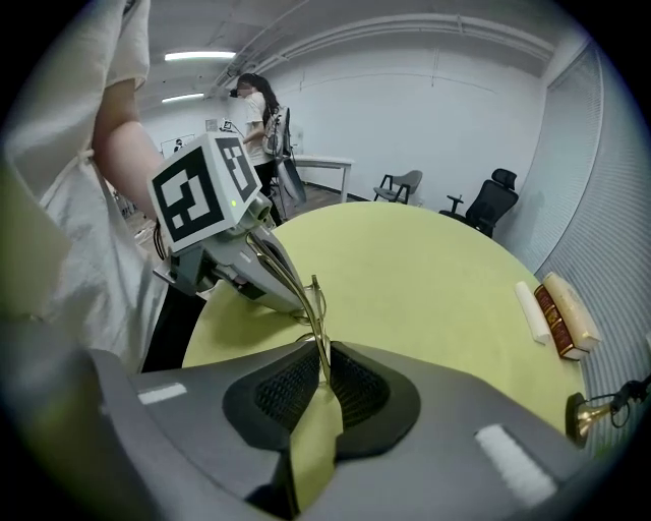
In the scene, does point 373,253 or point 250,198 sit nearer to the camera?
point 250,198

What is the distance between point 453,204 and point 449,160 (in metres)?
0.597

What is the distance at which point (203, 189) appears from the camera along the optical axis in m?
0.076

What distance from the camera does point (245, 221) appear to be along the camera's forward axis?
12.7cm

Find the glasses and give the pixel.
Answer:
[309,315]

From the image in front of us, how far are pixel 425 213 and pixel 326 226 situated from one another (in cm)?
44.3

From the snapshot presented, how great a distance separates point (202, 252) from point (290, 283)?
9.6 cm

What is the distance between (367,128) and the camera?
1917 mm

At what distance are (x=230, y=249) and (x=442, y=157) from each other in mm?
2517

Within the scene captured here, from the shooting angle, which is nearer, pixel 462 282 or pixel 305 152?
pixel 462 282

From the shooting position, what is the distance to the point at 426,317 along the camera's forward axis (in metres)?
0.194

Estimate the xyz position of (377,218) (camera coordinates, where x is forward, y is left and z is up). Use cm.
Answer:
(44.0, -16.0, 13.4)

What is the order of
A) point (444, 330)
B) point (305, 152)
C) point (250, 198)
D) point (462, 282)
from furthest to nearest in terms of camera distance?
point (305, 152) > point (462, 282) > point (444, 330) > point (250, 198)

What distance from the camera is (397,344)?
16.7 centimetres

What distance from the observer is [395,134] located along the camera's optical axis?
67.87 inches

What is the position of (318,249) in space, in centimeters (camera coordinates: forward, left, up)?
(30.3, 1.2, 2.6)

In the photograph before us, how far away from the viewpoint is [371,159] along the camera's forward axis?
2153 mm

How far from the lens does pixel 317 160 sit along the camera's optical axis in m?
1.436
